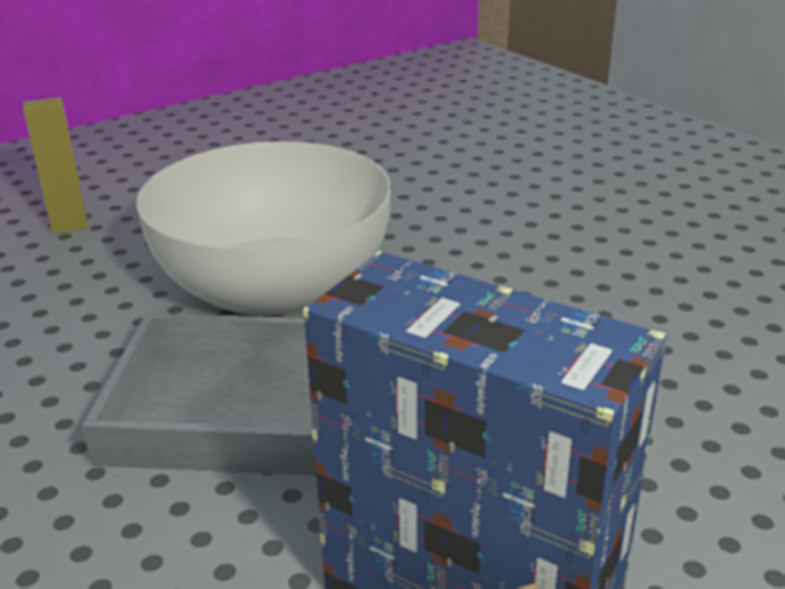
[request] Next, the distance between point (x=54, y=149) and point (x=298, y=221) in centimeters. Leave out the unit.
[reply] 19.6
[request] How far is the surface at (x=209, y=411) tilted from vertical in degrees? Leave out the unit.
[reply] 90
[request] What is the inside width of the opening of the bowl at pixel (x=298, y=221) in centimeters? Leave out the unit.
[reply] 17.2
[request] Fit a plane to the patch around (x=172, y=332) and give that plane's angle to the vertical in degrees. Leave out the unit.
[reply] 0
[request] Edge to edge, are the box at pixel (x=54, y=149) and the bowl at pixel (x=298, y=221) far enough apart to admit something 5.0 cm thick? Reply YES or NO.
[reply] YES
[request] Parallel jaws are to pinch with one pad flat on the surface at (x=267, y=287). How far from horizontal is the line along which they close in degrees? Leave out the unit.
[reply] 18
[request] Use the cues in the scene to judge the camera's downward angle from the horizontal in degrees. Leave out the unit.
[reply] 31
